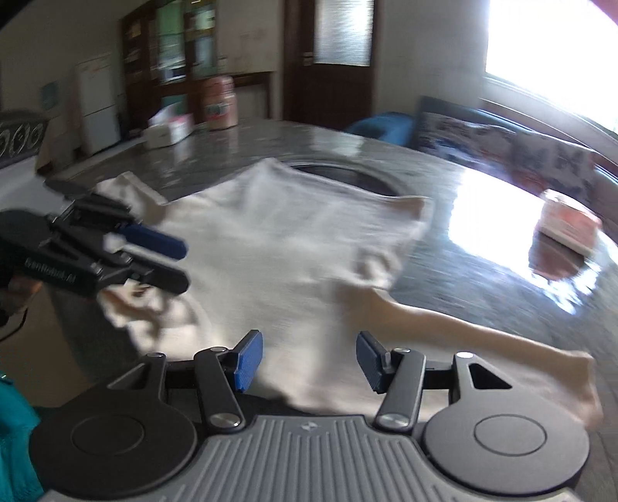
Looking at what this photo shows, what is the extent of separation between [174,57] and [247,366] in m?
5.071

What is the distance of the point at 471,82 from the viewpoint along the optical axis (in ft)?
4.595

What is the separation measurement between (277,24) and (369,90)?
1049 millimetres

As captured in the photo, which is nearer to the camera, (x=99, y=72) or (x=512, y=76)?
(x=512, y=76)

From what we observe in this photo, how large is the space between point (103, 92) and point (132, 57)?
803 mm

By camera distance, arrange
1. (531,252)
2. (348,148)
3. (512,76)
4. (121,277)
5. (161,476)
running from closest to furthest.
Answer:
(161,476) → (121,277) → (531,252) → (348,148) → (512,76)

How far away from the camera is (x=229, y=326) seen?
8.32 inches

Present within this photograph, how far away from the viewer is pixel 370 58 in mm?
1742

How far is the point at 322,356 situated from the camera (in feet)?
0.630

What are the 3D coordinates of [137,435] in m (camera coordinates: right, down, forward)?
(-0.036, 0.035, 0.044)

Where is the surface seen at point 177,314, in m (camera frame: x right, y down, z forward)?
(-0.104, 0.037, 0.209)

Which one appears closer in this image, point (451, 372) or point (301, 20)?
point (451, 372)

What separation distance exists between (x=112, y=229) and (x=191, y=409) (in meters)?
0.152

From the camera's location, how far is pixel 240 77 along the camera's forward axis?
1861mm

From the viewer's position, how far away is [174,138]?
593 mm

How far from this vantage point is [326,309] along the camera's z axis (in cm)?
22.3

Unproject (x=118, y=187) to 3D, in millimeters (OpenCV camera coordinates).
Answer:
(-332, -140, 408)

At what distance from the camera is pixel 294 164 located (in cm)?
48.6

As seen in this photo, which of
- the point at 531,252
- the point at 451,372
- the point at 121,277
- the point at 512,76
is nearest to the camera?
the point at 451,372

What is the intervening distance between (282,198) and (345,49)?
2407 millimetres

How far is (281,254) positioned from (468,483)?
0.856ft

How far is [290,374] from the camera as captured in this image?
176 mm

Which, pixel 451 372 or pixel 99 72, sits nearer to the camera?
pixel 451 372
